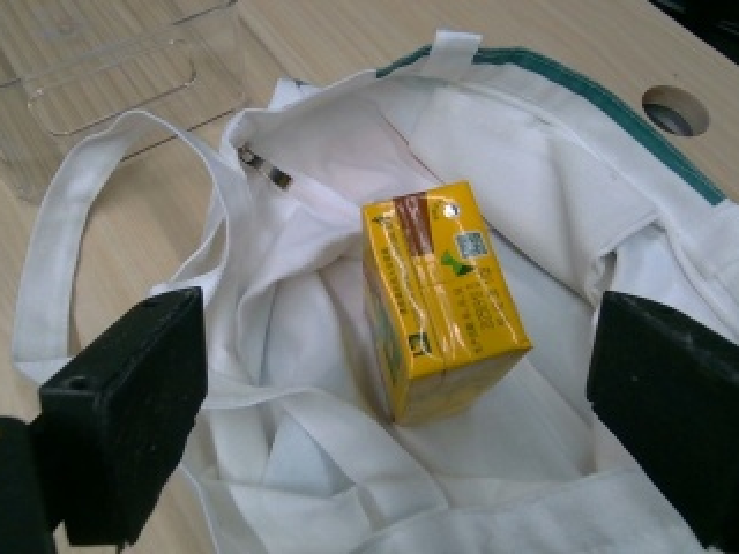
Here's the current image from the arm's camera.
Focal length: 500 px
- Given the crumpled white cloth tote bag at (553, 174) and point (629, 488), return the one farther from the camera.
= crumpled white cloth tote bag at (553, 174)
- Between point (407, 132) and point (506, 416), which is at greater depth?
= point (407, 132)
- Could you estimate how far point (493, 430) is from the camera (centimetres)? Roughly is fine. Leave out the unit.
= 25
- what depth is point (153, 123) at
(in centimetres) Roughly is fine. Leave out the unit.
= 26
- Depth estimate for point (564, 340), please. (in centimetres) Roughly is fine. Leave out the unit.
= 28
- Estimate the camera's range to point (677, 271). (in centimetres) Roughly is fine. Leave out the unit.
= 24
- How far do you reckon point (407, 132) is from the crumpled white cloth tote bag at (553, 174) (centimetres)? Roughly is fine. Leave out the unit.
= 9
